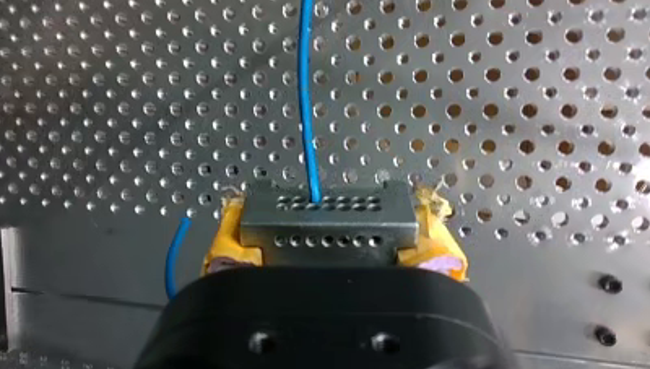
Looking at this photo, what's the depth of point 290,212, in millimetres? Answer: approx. 122 mm
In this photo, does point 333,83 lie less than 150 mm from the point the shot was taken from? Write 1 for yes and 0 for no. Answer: 0
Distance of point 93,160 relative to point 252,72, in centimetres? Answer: approx. 13.5 cm
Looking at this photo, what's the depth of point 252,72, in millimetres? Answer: approx. 311 mm
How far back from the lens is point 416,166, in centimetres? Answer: approx. 29.0 cm
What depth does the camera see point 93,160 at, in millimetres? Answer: approx. 348 mm
